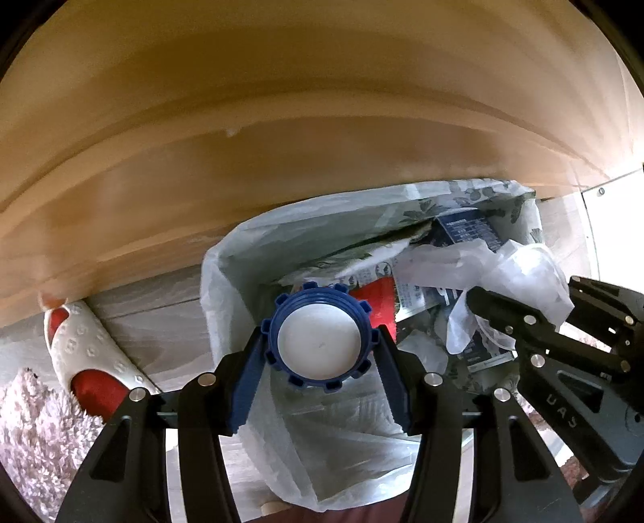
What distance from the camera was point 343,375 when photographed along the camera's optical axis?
3.51 inches

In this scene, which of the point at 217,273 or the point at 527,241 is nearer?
the point at 217,273

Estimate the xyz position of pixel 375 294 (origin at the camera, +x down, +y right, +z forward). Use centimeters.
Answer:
(1.7, 4.1, 17.2)

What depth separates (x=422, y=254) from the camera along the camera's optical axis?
0.175 metres

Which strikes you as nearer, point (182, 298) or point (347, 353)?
point (347, 353)

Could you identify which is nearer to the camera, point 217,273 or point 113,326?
point 217,273

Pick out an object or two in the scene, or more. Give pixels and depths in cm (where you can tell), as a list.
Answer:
- blue ridged bottle cap [318, 338]: 10.2 cm
- pink shaggy rug [36, 435]
- pale leaf-printed bag [209, 273]: 8.7 cm

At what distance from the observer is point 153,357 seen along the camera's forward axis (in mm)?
237

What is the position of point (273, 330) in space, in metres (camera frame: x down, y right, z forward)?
(0.025, -0.018, 0.099)

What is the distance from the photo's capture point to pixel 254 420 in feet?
0.299

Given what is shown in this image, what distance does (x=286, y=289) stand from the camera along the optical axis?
0.553ft

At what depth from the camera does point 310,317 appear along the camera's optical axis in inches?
4.18

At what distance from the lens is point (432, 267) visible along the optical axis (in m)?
0.165

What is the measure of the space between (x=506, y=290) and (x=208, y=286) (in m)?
0.135

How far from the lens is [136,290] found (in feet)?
0.786

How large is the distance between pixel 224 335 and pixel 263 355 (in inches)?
0.75

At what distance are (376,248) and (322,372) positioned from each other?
80mm

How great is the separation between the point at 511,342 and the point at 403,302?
0.287 ft
